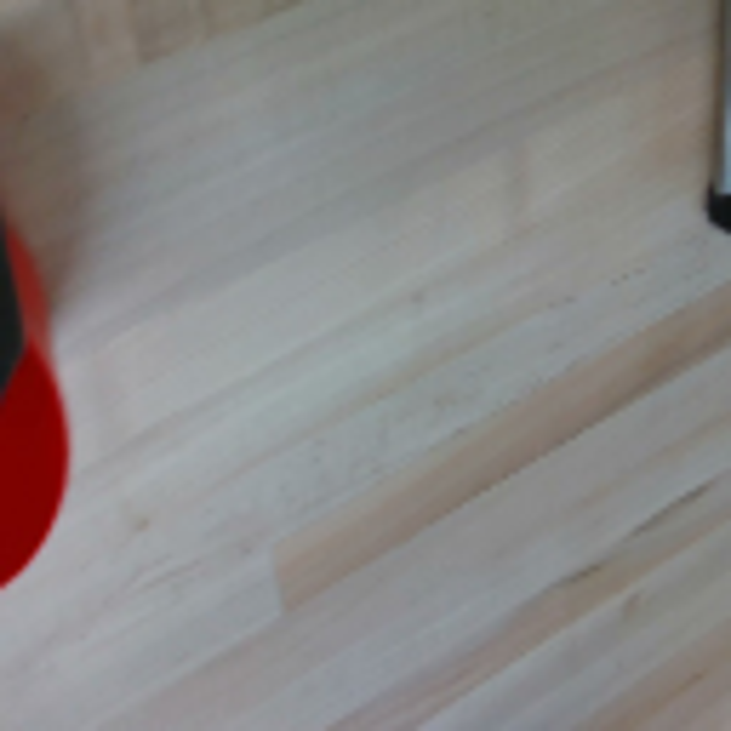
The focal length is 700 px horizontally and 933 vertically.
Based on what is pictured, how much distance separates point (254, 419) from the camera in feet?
1.12

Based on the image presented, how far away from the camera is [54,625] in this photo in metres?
0.34

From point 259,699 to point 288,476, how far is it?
0.346ft

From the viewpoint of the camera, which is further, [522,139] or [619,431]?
[619,431]

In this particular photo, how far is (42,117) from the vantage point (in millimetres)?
272

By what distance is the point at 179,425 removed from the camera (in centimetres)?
32.9

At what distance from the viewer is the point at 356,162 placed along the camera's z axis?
321mm

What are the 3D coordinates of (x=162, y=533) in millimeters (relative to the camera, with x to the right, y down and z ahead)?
(-99, 62, 343)

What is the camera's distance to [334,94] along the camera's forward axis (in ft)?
1.01

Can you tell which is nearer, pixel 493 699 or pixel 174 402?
pixel 174 402

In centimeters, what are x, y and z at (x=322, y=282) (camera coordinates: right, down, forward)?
(-2.1, -2.9, 33.3)

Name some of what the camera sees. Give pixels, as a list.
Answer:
- cup [19,431]

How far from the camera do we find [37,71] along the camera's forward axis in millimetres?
267

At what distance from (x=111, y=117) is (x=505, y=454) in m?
0.25

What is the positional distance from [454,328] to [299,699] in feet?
0.60

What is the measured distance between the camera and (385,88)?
0.32 m

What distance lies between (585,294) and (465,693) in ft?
0.68

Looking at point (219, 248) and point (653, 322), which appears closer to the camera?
point (219, 248)
